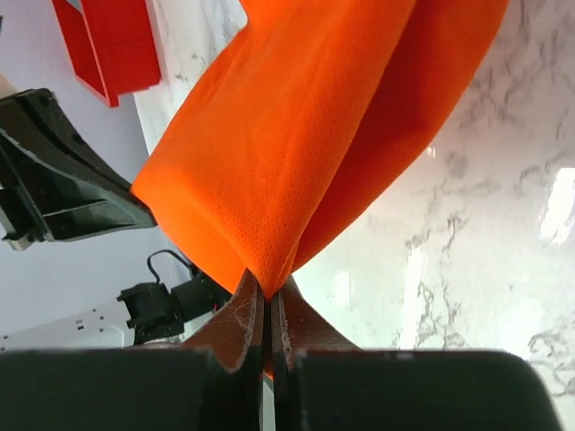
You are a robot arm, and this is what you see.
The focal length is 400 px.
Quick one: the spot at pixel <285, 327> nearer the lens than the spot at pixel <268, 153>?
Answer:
Yep.
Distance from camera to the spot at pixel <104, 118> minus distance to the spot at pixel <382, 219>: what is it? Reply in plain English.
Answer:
The distance from the camera to the spot at pixel <104, 118> minus the distance to the spot at pixel <382, 219> comes out to 51cm.
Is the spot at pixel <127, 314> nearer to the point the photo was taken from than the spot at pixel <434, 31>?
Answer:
Nope.
